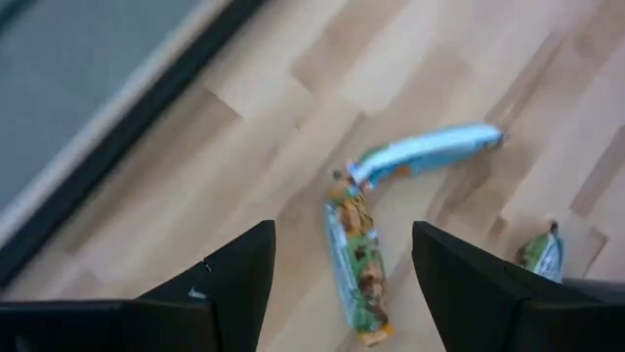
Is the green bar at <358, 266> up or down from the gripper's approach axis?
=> down
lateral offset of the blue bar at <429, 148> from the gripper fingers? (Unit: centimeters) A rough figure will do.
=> 8 centimeters right
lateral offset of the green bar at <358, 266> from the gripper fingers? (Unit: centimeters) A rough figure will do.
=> 2 centimeters right
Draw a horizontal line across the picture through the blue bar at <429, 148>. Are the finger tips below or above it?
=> below
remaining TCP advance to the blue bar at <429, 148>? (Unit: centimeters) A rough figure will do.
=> 14 centimeters
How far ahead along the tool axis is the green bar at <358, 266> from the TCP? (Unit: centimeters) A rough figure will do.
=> 10 centimeters
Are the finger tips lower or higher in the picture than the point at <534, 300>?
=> higher
